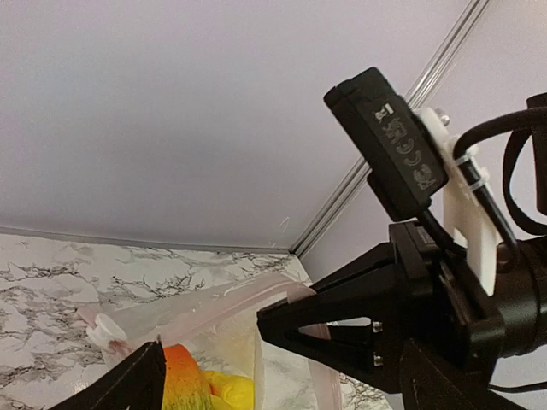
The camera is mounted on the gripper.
**The spot at pixel 320,194 or the spot at pixel 355,92, which one's closer?**
spot at pixel 355,92

**The spot at pixel 259,154 vs the spot at pixel 80,183: is the first one nearer the camera?**
no

**Which is farther away in this picture, the spot at pixel 348,304 or the spot at pixel 292,298?**
spot at pixel 292,298

